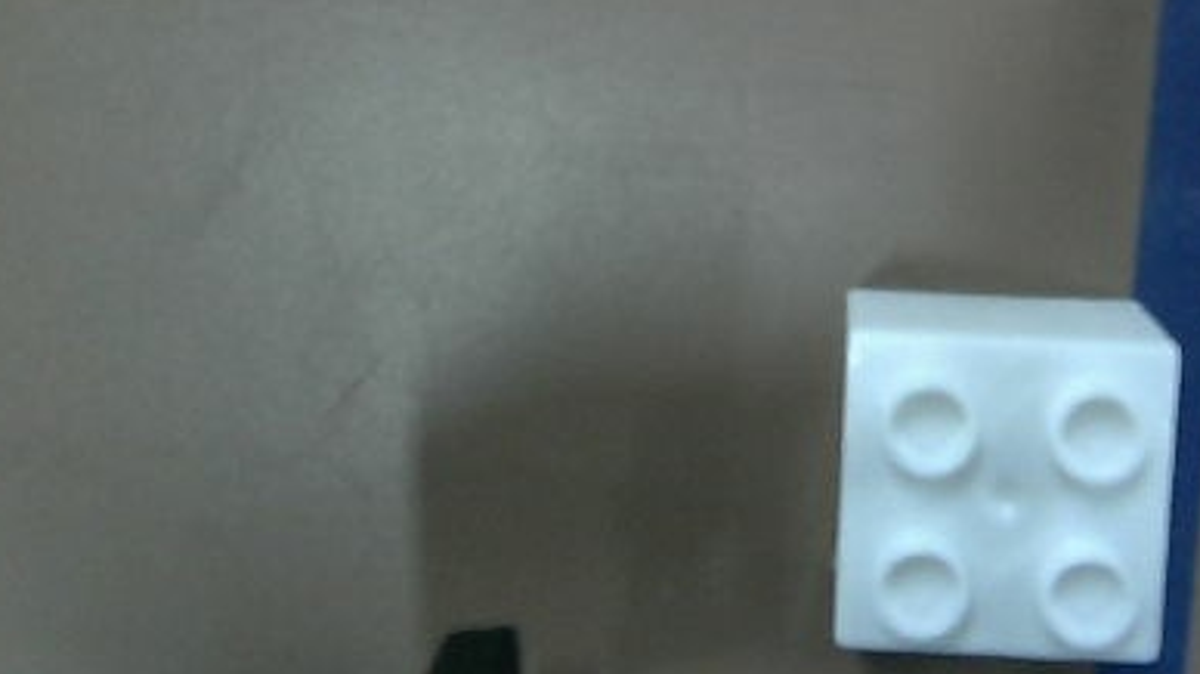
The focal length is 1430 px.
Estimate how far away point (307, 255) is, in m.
0.161
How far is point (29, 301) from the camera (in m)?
0.162
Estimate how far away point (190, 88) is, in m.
0.158
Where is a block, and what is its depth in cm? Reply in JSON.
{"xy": [1006, 446], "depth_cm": 14.4}
